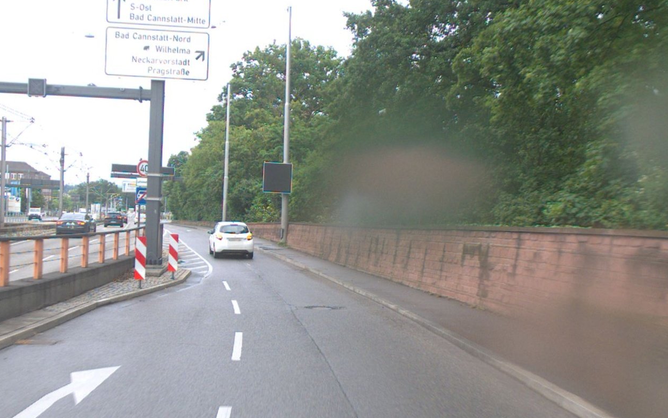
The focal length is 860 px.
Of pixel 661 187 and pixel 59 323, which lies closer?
pixel 661 187

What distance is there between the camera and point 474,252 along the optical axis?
18801 millimetres

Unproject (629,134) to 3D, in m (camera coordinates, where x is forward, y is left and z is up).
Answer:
(15.94, -5.40, 1.28)

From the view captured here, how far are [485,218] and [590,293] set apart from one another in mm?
9139

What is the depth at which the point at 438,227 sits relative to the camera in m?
23.2

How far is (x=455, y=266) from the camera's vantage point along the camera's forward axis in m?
19.9

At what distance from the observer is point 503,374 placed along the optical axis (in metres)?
10.5

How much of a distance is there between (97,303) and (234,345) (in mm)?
5559

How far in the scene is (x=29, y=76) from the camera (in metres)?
24.9

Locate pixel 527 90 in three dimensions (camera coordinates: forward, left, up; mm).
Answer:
(20111, -4466, 2602)

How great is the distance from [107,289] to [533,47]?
447 inches

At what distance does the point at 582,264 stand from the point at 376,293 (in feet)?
30.5

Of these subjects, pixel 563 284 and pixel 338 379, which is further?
pixel 563 284

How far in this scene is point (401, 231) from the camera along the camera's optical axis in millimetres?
25141

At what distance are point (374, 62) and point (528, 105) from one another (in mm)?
25454

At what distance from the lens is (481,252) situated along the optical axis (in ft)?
60.3

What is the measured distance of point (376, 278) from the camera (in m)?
27.1

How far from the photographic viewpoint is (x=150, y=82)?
25.6 meters

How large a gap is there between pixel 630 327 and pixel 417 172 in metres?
14.9

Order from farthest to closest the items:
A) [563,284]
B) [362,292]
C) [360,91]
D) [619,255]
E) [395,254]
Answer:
1. [360,91]
2. [395,254]
3. [362,292]
4. [563,284]
5. [619,255]

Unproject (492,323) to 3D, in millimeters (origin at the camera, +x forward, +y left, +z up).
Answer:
(16414, -3007, -2068)

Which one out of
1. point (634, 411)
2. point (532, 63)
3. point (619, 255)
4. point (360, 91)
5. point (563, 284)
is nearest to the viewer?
point (634, 411)

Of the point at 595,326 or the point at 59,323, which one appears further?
the point at 59,323
